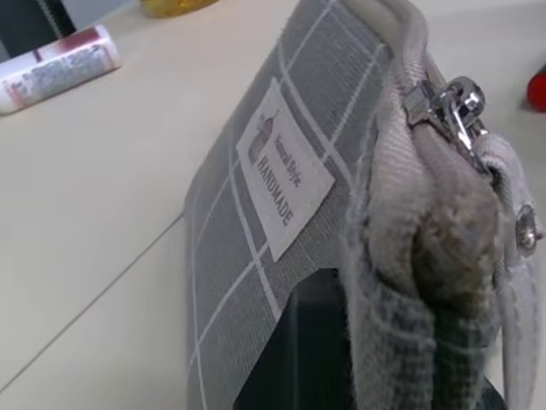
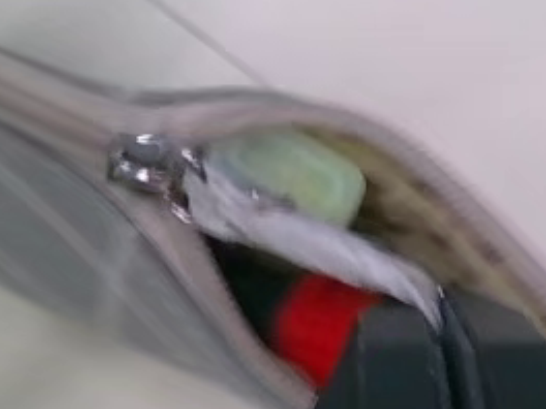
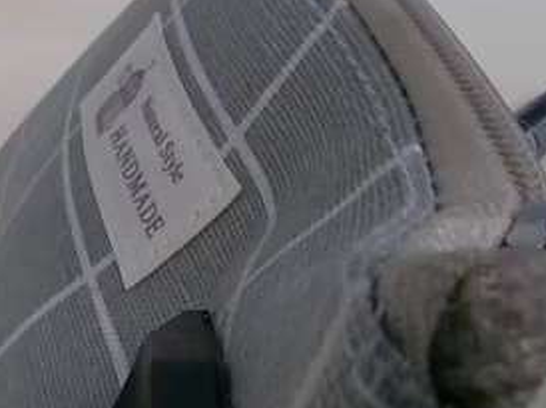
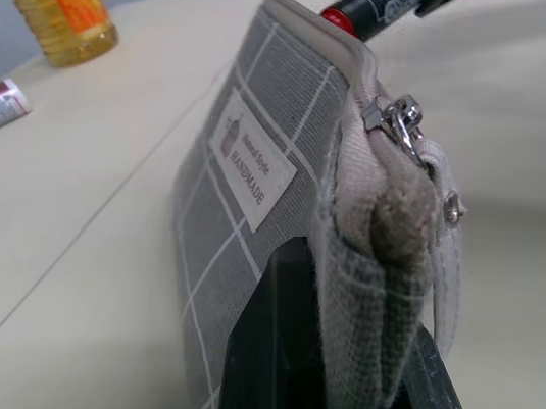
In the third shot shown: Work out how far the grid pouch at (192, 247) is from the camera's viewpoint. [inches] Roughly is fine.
4

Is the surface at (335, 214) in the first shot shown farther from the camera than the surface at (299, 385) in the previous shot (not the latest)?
yes

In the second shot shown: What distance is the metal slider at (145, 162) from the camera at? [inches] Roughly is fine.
4

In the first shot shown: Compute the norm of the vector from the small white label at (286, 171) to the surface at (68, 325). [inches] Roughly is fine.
5

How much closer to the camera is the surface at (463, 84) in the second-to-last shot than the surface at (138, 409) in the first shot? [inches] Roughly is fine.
3

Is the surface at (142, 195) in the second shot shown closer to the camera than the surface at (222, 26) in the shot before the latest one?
yes

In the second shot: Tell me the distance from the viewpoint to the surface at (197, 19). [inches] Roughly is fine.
14

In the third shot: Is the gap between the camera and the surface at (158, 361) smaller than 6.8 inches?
yes

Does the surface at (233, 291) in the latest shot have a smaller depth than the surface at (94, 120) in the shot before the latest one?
yes

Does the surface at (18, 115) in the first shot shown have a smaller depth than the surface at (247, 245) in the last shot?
no

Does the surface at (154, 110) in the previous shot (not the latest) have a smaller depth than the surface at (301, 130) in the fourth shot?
no

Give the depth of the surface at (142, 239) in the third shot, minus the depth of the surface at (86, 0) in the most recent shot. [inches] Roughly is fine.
-16

